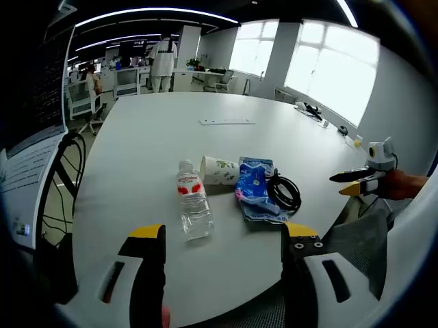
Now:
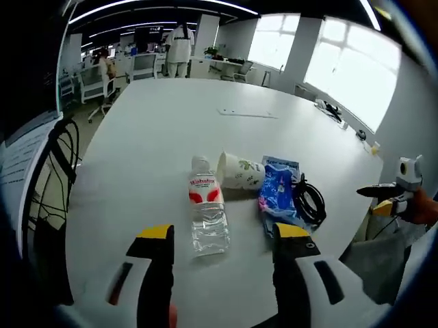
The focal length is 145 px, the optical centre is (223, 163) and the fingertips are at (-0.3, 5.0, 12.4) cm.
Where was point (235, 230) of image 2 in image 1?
[218, 217]
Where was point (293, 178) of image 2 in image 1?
[266, 172]
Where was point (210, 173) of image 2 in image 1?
[194, 172]
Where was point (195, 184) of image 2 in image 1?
[182, 180]
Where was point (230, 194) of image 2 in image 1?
[212, 190]
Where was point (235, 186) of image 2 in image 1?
[215, 182]
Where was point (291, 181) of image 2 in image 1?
[265, 175]
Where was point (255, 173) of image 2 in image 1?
[230, 170]
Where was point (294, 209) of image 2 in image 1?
[266, 196]
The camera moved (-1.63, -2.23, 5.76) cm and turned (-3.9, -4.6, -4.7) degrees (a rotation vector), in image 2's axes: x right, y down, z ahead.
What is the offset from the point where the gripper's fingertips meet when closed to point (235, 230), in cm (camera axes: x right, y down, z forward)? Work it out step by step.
Match in image 1: (218, 217)
Lens distortion: too large to triangulate
Depth: about 22.2 cm
Right of the camera: about 2.1 cm
Down from the camera: about 11.3 cm
From the fingertips = (right, down, depth) - fingertips = (2.1, 11.3, 22.2) - (-0.3, 5.0, 12.4) = (2.4, 6.3, 9.8) cm
Between the fingers? no
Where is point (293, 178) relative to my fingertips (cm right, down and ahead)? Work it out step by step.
Match in image 1: (266, 172)
Lens distortion: too large to triangulate
Depth: about 29.0 cm
Right of the camera: about 15.3 cm
Down from the camera: about 3.3 cm
From the fingertips = (right, down, depth) - fingertips = (15.3, 3.3, 29.0) - (-0.3, 5.0, 12.4) = (15.6, -1.7, 16.6) cm
Between the fingers? no
